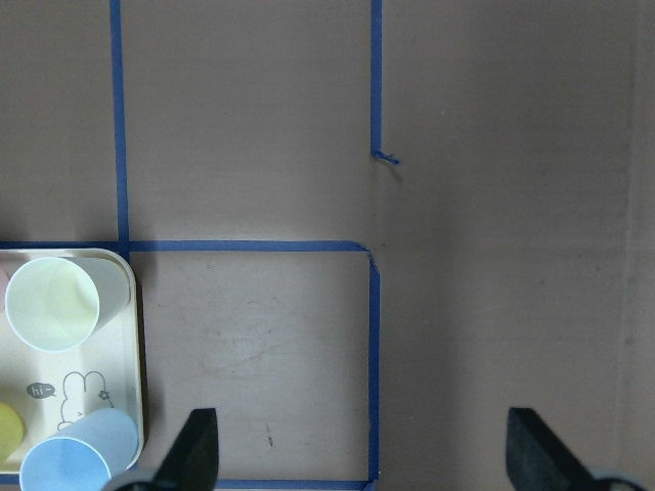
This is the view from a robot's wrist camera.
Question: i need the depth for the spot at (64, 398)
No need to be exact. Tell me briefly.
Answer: I'd estimate 47cm.

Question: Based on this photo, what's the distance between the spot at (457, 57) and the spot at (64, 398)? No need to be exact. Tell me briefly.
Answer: They're about 50cm apart.

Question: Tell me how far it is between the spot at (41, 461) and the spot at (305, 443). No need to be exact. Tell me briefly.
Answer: Best guess: 23cm.

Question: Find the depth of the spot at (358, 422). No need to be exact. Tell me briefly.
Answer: Roughly 47cm from the viewpoint.

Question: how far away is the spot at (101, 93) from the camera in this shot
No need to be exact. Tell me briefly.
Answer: The camera is 44cm from the spot at (101, 93).

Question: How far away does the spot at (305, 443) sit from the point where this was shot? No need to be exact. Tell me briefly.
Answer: It's 47cm away.

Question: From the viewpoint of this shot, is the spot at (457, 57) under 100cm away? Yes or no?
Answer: yes

